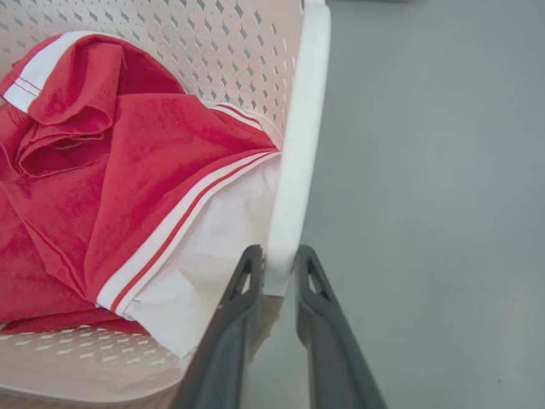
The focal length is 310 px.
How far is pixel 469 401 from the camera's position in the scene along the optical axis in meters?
0.197

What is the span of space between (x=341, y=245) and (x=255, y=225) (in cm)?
7.4

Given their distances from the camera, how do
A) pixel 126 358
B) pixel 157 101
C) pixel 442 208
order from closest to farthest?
pixel 126 358, pixel 157 101, pixel 442 208

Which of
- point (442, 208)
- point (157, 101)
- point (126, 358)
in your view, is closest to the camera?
point (126, 358)

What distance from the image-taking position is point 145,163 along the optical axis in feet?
0.586

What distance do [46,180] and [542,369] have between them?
0.337 meters

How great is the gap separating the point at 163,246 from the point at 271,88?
0.119 m

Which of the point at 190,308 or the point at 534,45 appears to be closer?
the point at 190,308

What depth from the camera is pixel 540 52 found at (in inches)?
9.42

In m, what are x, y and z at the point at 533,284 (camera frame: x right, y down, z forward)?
(0.180, 0.055, 0.207)

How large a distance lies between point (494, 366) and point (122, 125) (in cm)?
28.0

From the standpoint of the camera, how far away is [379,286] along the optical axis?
21.8 centimetres

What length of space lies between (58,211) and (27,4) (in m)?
0.133

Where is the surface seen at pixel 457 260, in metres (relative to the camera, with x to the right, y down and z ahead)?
(0.131, 0.039, 0.216)

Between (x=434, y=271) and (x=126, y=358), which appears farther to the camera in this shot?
(x=434, y=271)

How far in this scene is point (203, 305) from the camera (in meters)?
0.160

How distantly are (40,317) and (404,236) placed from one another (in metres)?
0.235

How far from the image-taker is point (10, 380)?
0.409 feet

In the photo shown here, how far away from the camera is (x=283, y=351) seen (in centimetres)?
21.7

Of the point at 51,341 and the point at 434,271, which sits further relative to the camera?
the point at 434,271

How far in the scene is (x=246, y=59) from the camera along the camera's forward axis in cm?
19.2

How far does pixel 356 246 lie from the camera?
0.741 feet

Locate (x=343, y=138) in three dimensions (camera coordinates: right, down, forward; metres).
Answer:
(0.057, -0.052, 0.245)
